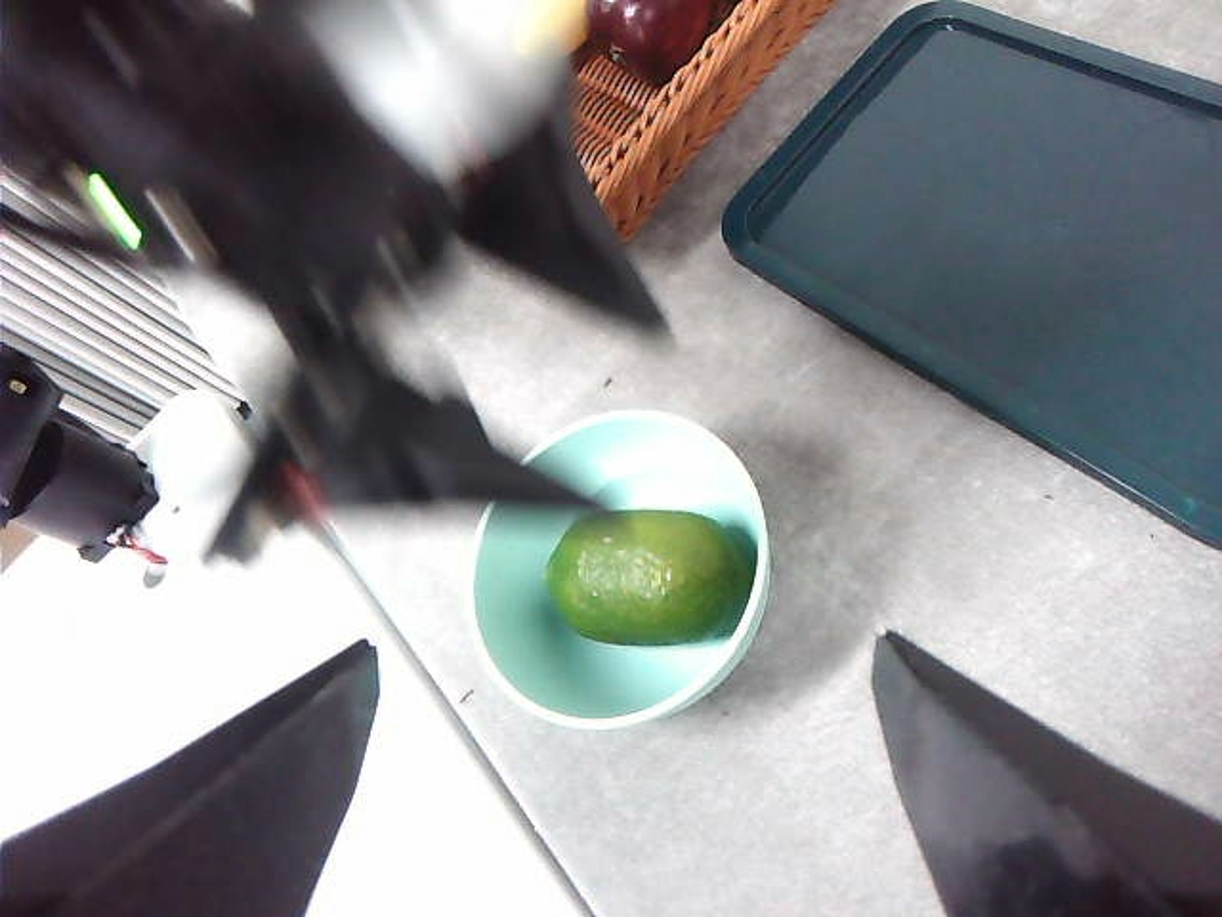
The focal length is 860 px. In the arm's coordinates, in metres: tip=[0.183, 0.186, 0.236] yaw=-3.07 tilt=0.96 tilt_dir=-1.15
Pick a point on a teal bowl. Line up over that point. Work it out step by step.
Teal bowl: at (634, 459)
Where the gripper would land: (892, 825)
Error right in the image ~ -0.081 m
Error up in the image ~ 0.142 m
Image right, in the arm's axes = (cos(yaw), sin(yaw)) = (cos(-3.07), sin(-3.07)) = (-0.997, -0.072)
Image up, in the arm's axes = (-sin(yaw), cos(yaw)) = (0.072, -0.997)
Move = error right * image right + error up * image up = -0.081 * (-0.997, -0.072) + 0.142 * (0.072, -0.997) = (0.091, -0.136) m
New position = tip + move = (0.183, 0.186) + (0.091, -0.136) = (0.274, 0.050) m
Distance to move = sqrt(0.091**2 + (-0.136)**2) = 0.164 m
Already lined up (within 0.02 m)? 0.164 >= 0.02, so no
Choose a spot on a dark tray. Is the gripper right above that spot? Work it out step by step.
Dark tray: at (995, 201)
Where the gripper would land: (892, 825)
Error right in the image ~ 0.079 m
Error up in the image ~ 0.243 m
Image right, in the arm's axes = (cos(yaw), sin(yaw)) = (cos(-3.07), sin(-3.07)) = (-0.997, -0.072)
Image up, in the arm's axes = (-sin(yaw), cos(yaw)) = (0.072, -0.997)
Move = error right * image right + error up * image up = 0.079 * (-0.997, -0.072) + 0.243 * (0.072, -0.997) = (-0.061, -0.248) m
New position = tip + move = (0.183, 0.186) + (-0.061, -0.248) = (0.122, -0.062) m
Distance to move = sqrt((-0.061)**2 + (-0.248)**2) = 0.255 m
Lined up (within 0.02 m)? 0.255 >= 0.02, so no
